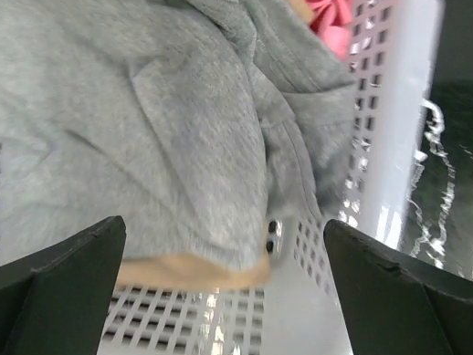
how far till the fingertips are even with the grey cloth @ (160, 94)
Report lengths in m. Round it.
0.08 meters
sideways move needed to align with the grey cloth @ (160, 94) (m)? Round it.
Left 0.04 meters
